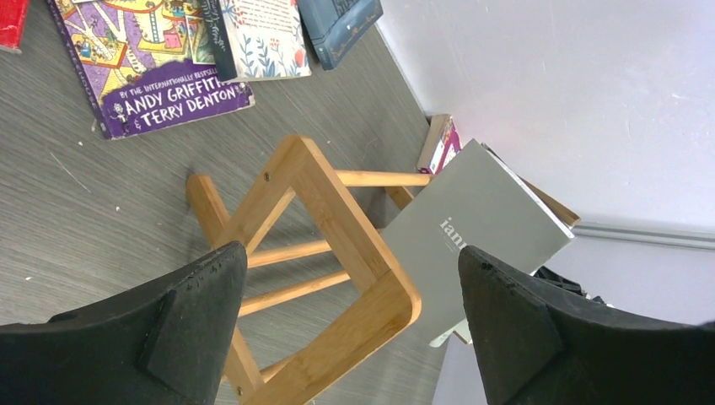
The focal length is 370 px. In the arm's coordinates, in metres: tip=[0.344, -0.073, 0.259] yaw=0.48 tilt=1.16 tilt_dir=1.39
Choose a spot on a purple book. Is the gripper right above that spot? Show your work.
Purple book: at (135, 41)
Going straight down, the gripper lands at: (108, 217)
Offset right in the image ≈ 0.012 m
Offset up in the image ≈ 0.134 m
Image right, in the arm's axes = (cos(yaw), sin(yaw)) = (cos(0.48), sin(0.48)) = (0.887, 0.462)
Image up, in the arm's axes = (-sin(yaw), cos(yaw)) = (-0.462, 0.887)
Move = offset right × image right + offset up × image up = 0.012 × (0.887, 0.462) + 0.134 × (-0.462, 0.887) = (-0.051, 0.124) m
Target = tip + move = (0.344, -0.073) + (-0.051, 0.124) = (0.293, 0.051) m
Length of the move = √((-0.051)² + 0.124²) = 0.134 m
Lined up (within 0.02 m)? 0.134 ≥ 0.02, so no
